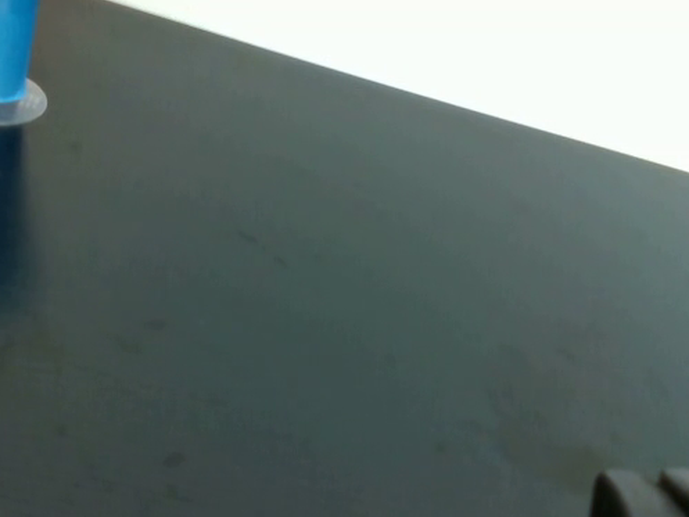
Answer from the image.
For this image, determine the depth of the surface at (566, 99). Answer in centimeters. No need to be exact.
69 cm.
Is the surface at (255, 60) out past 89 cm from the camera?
No.
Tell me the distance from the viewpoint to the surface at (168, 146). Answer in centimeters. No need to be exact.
51 cm.
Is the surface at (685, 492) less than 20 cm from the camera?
Yes.
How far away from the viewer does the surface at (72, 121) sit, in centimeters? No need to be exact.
50 cm.
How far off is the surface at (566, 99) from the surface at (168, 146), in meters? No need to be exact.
0.34 m.
